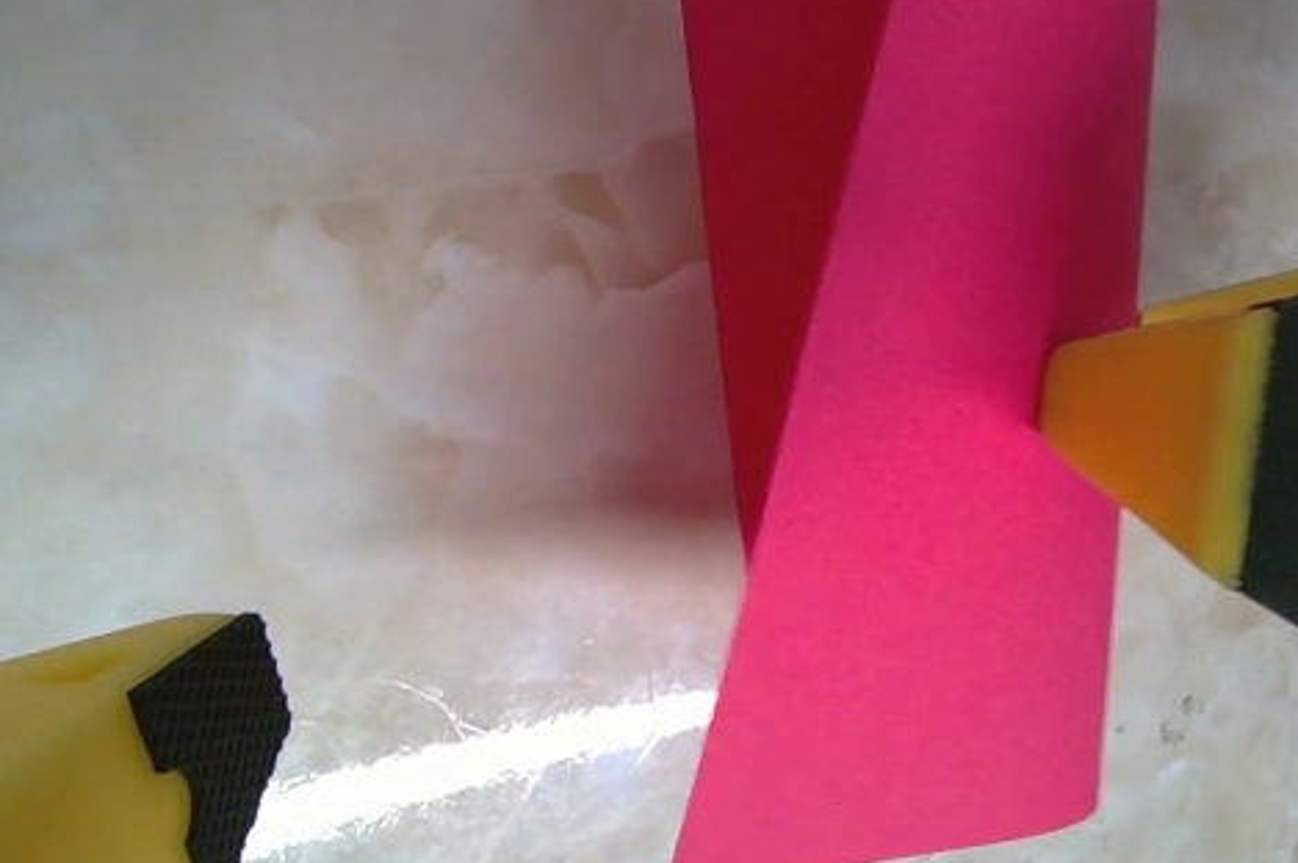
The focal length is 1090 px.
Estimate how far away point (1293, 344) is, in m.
0.13
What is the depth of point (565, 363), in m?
0.18
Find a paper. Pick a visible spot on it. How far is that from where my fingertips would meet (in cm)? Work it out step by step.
Where the fingertips would meet: pixel (810, 677), depth ≈ 9.4 cm
Paper: pixel (925, 186), depth ≈ 15.2 cm
Forward = object depth - fingertip depth = 15.2 - 9.4 = 5.8 cm
Right of the fingertips ≈ 1.7 cm
Down from the fingertips ≈ -4.7 cm
Total distance = sqrt(forward^2 + right^2 + down^2) = sqrt(5.8^2 + 1.7^2 + (-4.7)^2) = 7.7 cm
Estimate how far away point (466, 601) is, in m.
0.17
